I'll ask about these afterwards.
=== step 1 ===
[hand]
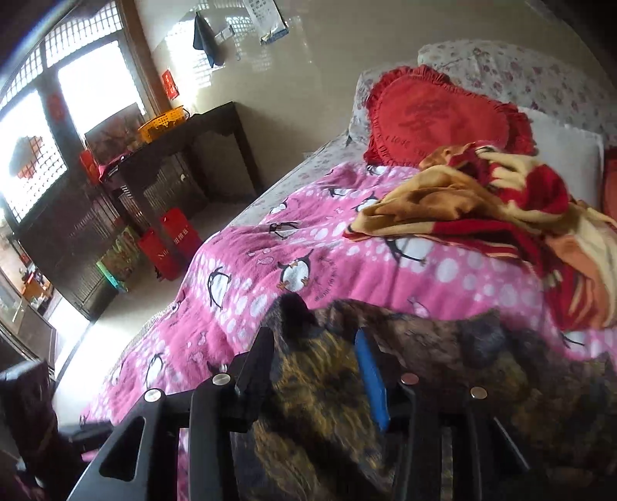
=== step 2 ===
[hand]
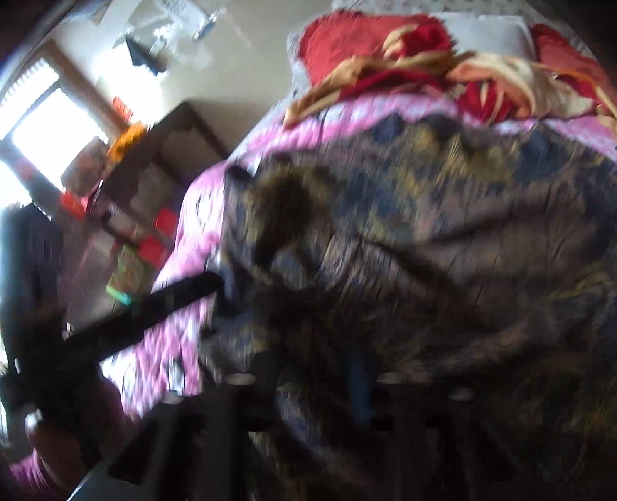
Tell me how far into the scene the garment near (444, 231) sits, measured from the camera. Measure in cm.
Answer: 12.8
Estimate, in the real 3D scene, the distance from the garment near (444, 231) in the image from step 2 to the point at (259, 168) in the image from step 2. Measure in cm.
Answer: 16.8
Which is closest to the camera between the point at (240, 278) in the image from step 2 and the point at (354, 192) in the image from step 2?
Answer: point at (354, 192) in the image from step 2
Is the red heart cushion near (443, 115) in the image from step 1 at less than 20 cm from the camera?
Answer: No.
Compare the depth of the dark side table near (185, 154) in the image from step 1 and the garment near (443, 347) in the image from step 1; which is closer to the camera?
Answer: garment
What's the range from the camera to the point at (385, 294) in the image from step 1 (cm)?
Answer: 19.6
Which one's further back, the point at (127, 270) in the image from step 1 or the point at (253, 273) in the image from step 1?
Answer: point at (127, 270) in the image from step 1
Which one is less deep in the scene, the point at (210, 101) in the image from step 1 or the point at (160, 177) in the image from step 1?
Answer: point at (210, 101) in the image from step 1
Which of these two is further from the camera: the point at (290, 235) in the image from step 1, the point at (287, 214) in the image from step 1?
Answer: point at (287, 214) in the image from step 1
